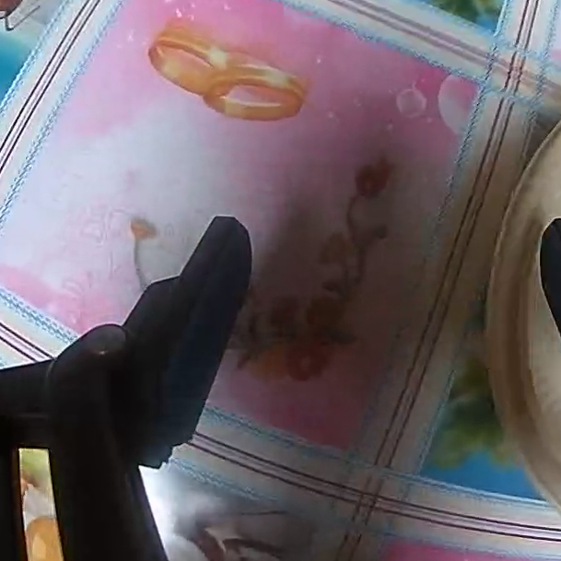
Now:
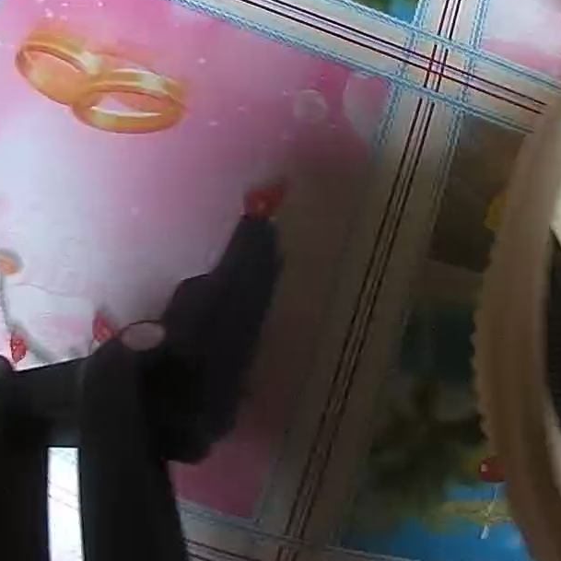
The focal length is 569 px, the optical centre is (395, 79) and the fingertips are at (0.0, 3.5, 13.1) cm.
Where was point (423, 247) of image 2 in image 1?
[501, 225]
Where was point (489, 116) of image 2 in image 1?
[558, 116]
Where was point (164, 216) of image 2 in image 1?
[289, 192]
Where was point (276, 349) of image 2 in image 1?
[378, 306]
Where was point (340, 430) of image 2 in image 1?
[425, 376]
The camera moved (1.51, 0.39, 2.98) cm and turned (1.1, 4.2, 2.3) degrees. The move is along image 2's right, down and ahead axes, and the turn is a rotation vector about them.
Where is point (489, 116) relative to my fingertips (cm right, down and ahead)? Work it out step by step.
Same point in image 1: (558, 116)
Lens distortion: too large to triangulate
Depth by eye ~ 16.6 cm
Right of the camera = (x - centre x) * depth / focal length = (489 - 395) * 16.6 / 569 = 2.7 cm
Down from the camera = (y - centre y) * depth / focal length = (116 - 79) * 16.6 / 569 = 1.1 cm
Offset = (right, down, depth) - fingertips = (2.7, 1.1, 16.6) - (0.0, 3.5, 13.1) = (2.7, -2.4, 3.5) cm
Between the fingers? no
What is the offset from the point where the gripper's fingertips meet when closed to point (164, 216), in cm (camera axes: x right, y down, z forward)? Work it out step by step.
Same point in image 1: (289, 192)
Lens distortion: too large to triangulate
Depth by eye ~ 13.0 cm
Right of the camera ~ -5.7 cm
Down from the camera ~ 3.4 cm
Offset = (right, down, depth) - fingertips = (-5.7, 3.4, 13.0) - (0.0, 3.5, 13.1) = (-5.7, -0.1, -0.1) cm
Between the fingers? no
